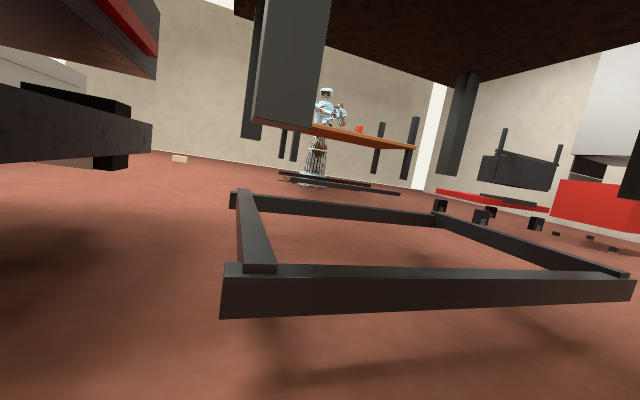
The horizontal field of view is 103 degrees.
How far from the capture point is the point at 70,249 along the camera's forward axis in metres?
0.912

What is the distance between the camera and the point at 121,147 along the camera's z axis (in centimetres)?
87.3

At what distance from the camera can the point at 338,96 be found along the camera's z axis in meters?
8.868

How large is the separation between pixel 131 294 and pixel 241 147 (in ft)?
26.189

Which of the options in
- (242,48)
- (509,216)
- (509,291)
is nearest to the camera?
(509,291)

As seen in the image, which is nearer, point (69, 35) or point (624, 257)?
point (69, 35)

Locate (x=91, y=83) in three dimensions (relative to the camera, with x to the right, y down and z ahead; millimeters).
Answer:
(-6005, -3062, 6749)

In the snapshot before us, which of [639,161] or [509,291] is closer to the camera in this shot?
[509,291]

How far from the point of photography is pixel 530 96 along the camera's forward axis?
6.203 meters

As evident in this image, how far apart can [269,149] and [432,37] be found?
767.4cm

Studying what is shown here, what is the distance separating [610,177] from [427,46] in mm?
5954

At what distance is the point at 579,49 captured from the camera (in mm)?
1092

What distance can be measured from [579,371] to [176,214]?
182.7 cm

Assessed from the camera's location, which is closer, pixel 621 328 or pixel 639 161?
pixel 639 161

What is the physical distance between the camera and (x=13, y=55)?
233.1cm

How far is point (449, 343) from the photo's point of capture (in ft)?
2.443

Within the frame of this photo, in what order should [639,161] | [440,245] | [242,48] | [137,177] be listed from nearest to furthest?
[639,161]
[440,245]
[137,177]
[242,48]

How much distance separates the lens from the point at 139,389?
460 mm

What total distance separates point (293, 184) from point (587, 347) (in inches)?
149.52

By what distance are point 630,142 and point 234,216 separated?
4021mm

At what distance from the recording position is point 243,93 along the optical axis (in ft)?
25.995

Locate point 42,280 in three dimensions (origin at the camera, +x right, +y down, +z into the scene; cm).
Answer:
(-77.4, 22.4, 71.6)

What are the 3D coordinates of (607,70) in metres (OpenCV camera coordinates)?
(3.281, -1.478, 2.931)
